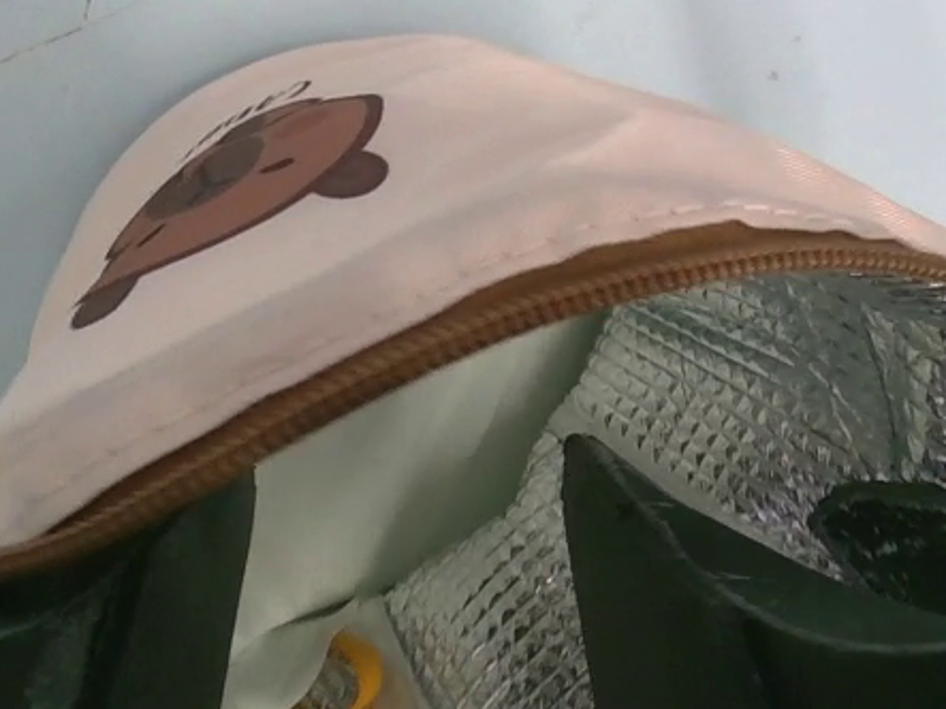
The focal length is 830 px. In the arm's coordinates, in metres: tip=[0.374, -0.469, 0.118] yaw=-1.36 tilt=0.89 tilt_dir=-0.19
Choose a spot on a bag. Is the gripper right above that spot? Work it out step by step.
Bag: at (387, 270)
Spot straight below the gripper: (262, 382)
Gap right in the picture ≈ -0.027 m (measured in the arm's xy plane; from this camera angle, the point appears right of the landing spot)
Gap up in the picture ≈ 0.030 m
Picture right, in the arm's axes = (cos(yaw), sin(yaw)) = (cos(-1.36), sin(-1.36)) = (0.209, -0.978)
Picture up, in the arm's axes = (-sin(yaw), cos(yaw)) = (0.978, 0.209)
Move = gap right * picture right + gap up * picture up = -0.027 * (0.209, -0.978) + 0.030 * (0.978, 0.209) = (0.024, 0.033) m
New position = tip + move = (0.374, -0.469) + (0.024, 0.033) = (0.398, -0.436) m
Length of the move = sqrt(0.024^2 + 0.033^2) = 0.041 m
Lined up (within 0.02 m)? 0.041 >= 0.02, so no
